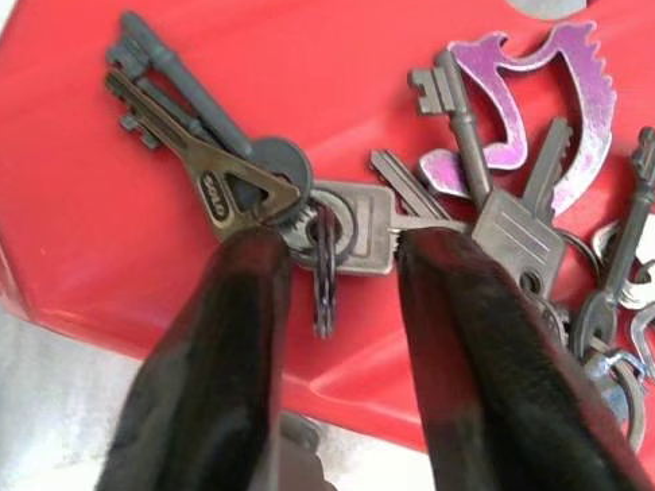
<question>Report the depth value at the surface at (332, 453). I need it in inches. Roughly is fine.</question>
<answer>It's roughly 21in from the lens.</answer>
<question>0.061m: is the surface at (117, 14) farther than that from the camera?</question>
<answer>yes</answer>
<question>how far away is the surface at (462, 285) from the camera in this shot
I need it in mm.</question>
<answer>It's roughly 73mm from the lens.</answer>
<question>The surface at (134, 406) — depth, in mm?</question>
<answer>The depth is 69mm.</answer>
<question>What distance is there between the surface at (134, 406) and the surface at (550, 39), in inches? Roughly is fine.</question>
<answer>I'd say 5in.</answer>
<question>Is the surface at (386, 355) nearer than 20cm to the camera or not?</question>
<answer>yes</answer>
